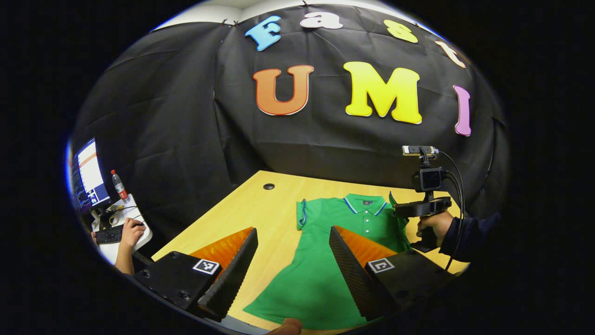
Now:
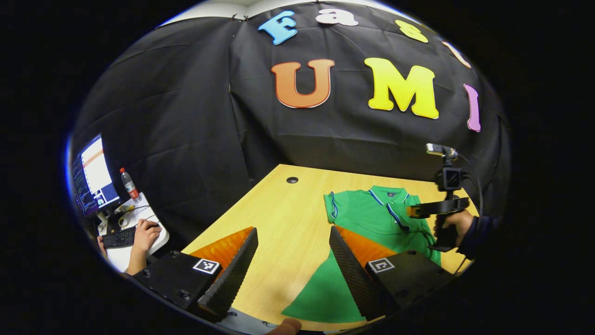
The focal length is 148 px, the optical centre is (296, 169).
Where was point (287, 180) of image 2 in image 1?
[264, 187]
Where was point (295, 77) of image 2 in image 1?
[275, 84]
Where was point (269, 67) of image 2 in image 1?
[251, 74]
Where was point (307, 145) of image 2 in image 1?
[285, 152]
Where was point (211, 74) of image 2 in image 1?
[197, 81]
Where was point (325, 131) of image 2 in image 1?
[302, 138]
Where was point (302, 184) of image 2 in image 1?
[278, 191]
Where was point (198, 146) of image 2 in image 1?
[182, 152]
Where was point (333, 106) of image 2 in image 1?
[311, 113]
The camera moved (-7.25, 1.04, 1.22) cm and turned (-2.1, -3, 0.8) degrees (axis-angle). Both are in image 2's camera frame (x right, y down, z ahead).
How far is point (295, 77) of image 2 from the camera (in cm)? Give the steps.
Match in image 1: (275, 84)
Lens distortion: too large to triangulate
Estimated depth ≈ 58.1 cm
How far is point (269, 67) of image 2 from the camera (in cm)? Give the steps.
Match in image 1: (251, 74)
Lens distortion: too large to triangulate
Estimated depth ≈ 59.4 cm
